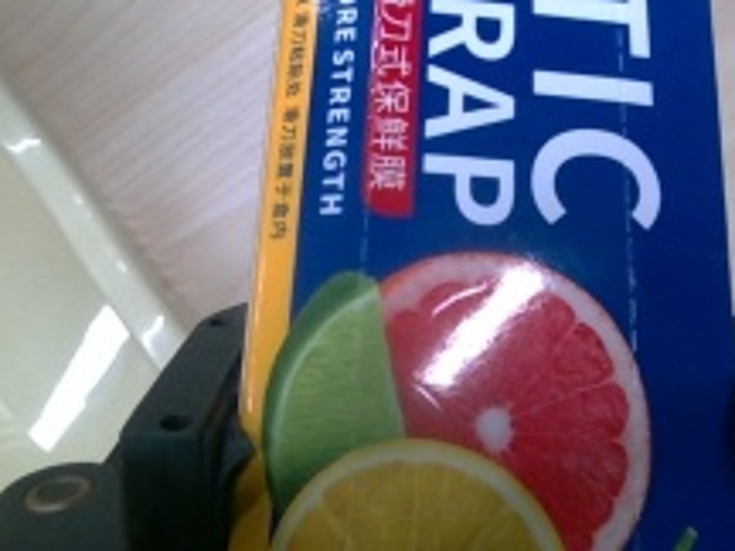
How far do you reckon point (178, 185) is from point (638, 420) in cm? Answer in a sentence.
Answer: Going straight from point (178, 185) to point (638, 420) covers 27.3cm.
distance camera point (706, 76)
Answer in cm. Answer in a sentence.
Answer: Judging by eye, point (706, 76) is 9.2cm from the camera.
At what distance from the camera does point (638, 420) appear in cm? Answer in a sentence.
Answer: Measured from the camera, point (638, 420) is 7.8cm away.
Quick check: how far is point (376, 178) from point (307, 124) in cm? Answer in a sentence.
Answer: As the crow flies, point (376, 178) to point (307, 124) is 1.0cm.
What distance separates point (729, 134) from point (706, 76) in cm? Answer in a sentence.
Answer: Going straight from point (729, 134) to point (706, 76) covers 28.4cm.
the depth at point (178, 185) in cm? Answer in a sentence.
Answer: Seen from the camera, point (178, 185) lies at a depth of 32.1cm.
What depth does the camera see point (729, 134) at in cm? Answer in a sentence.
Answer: From where the picture was taken, point (729, 134) is about 34.3cm away.
